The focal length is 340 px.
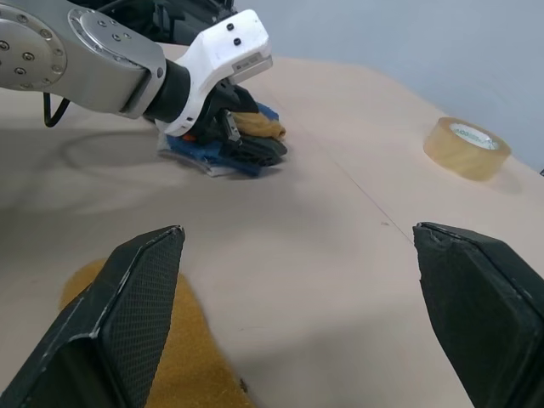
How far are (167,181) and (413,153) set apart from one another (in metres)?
0.36

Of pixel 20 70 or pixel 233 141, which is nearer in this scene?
pixel 20 70

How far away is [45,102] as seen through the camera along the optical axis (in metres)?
0.32

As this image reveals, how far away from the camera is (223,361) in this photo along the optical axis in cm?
18.6

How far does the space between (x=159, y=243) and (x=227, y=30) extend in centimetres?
23.1

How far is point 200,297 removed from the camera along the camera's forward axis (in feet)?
0.71

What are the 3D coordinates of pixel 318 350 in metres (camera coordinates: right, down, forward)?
(0.032, 0.091, 0.206)

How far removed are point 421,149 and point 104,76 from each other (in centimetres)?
43.8

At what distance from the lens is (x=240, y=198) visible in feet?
1.01

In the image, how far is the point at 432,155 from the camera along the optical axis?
47.8 centimetres

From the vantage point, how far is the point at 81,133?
318 mm

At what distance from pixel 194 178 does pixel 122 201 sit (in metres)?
0.07

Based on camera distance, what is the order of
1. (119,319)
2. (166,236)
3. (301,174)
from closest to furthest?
1. (119,319)
2. (166,236)
3. (301,174)

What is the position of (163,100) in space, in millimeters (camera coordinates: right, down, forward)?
(-81, -82, 262)

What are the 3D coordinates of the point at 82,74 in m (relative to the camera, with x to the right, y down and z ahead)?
(-0.120, -0.085, 0.215)

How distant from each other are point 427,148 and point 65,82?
45.8 centimetres

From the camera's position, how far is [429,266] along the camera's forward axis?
0.294 ft

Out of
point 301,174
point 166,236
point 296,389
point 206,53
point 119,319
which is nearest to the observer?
point 119,319

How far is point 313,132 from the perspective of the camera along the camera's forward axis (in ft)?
1.47

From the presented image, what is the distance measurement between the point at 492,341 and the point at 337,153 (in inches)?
14.51

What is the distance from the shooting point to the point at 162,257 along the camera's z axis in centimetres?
8.5

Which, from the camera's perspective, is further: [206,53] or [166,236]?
[206,53]

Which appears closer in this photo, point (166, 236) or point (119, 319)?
point (119, 319)
